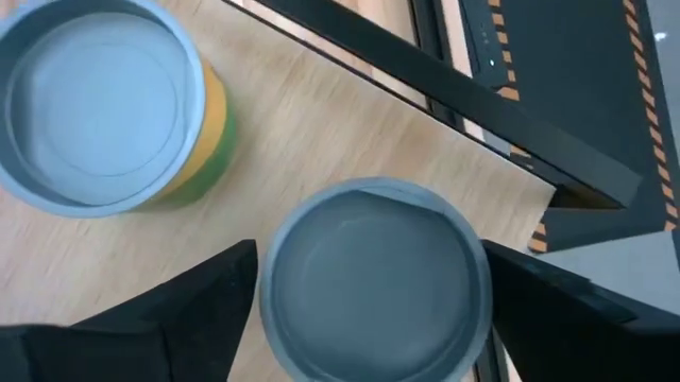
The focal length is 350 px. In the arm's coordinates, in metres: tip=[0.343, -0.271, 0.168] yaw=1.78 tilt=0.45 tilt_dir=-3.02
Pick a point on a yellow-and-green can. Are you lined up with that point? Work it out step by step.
Yellow-and-green can: at (95, 101)
Spot straight below the gripper: (372, 252)
Gap right in the picture ≈ -0.084 m
Gap up in the picture ≈ 0.046 m
Picture right, in the arm's axes = (cos(yaw), sin(yaw)) = (cos(1.78), sin(1.78)) = (-0.208, 0.978)
Picture up, in the arm's axes = (-sin(yaw), cos(yaw)) = (-0.978, -0.208)
Move = gap right · picture right + gap up · picture up = -0.084 · (-0.208, 0.978) + 0.046 · (-0.978, -0.208) = (-0.028, -0.092) m
Goal = tip + move = (0.343, -0.271) + (-0.028, -0.092) = (0.315, -0.363) m
Length of the move = √((-0.028)² + (-0.092)²) = 0.096 m
Lined up (within 0.02 m)? 0.096 ≥ 0.02, so no
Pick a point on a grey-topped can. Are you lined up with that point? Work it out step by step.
Grey-topped can: at (374, 278)
Spot straight below the gripper: (372, 252)
Gap right in the picture ≈ 0.000 m
Gap up in the picture ≈ -0.007 m
Picture right, in the arm's axes = (cos(yaw), sin(yaw)) = (cos(1.78), sin(1.78)) = (-0.208, 0.978)
Picture up, in the arm's axes = (-sin(yaw), cos(yaw)) = (-0.978, -0.208)
Move = gap right · picture right + gap up · picture up = 0.000 · (-0.208, 0.978) + (-0.007) · (-0.978, -0.208) = (0.007, 0.001) m
Goal = tip + move = (0.343, -0.271) + (0.007, 0.001) = (0.350, -0.270) m
Length of the move = √(0.007² + 0.001²) = 0.007 m
Lined up (within 0.02 m)? 0.007 < 0.02, so yes
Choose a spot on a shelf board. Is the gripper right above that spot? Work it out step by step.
Shelf board: at (320, 117)
Spot straight below the gripper: (372, 252)
Gap right in the picture ≈ -0.017 m
Gap up in the picture ≈ 0.052 m
Picture right, in the arm's axes = (cos(yaw), sin(yaw)) = (cos(1.78), sin(1.78)) = (-0.208, 0.978)
Picture up, in the arm's axes = (-sin(yaw), cos(yaw)) = (-0.978, -0.208)
Move = gap right · picture right + gap up · picture up = -0.017 · (-0.208, 0.978) + 0.052 · (-0.978, -0.208) = (-0.047, -0.027) m
Goal = tip + move = (0.343, -0.271) + (-0.047, -0.027) = (0.296, -0.298) m
Length of the move = √((-0.047)² + (-0.027)²) = 0.054 m
Lined up (within 0.02 m)? 0.054 ≥ 0.02, so no
